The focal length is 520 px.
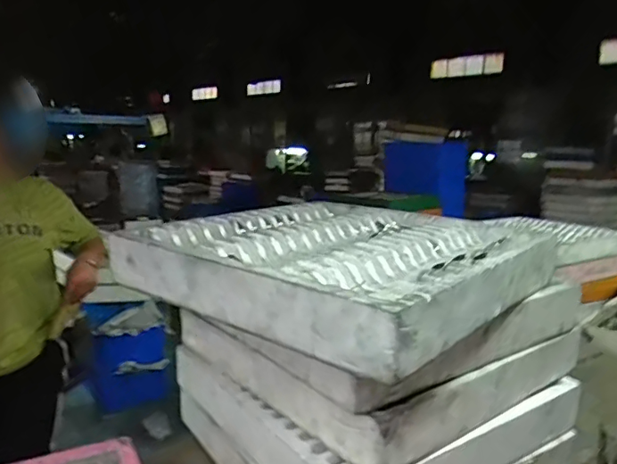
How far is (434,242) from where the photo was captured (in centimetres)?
86.6

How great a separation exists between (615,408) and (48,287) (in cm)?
155.1

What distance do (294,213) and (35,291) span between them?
0.856 meters

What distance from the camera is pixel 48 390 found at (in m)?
1.549

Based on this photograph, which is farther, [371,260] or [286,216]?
[286,216]

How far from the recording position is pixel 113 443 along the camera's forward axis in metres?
0.877

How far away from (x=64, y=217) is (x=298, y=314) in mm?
1261

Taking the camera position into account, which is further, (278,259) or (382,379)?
(278,259)

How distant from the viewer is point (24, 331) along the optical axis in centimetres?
147.5

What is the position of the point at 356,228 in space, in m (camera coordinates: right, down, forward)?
(0.091, -0.006, 0.995)

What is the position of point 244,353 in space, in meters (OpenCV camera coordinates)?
(-0.104, 0.199, 0.857)

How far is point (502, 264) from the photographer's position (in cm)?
73.1

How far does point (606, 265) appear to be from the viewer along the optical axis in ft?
7.710

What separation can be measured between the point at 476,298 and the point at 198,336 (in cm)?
55.9

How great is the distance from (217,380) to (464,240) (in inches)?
20.26

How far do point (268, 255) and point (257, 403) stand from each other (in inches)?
9.59

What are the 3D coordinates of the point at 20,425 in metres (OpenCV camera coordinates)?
(-0.835, 0.559, 1.517)

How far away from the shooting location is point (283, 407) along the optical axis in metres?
0.803

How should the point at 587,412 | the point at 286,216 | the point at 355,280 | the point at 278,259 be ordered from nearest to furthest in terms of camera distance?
1. the point at 355,280
2. the point at 278,259
3. the point at 286,216
4. the point at 587,412

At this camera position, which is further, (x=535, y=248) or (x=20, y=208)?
(x=20, y=208)

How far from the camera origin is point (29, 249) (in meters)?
1.474

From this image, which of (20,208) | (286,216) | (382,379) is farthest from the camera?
(20,208)

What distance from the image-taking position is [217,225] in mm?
954
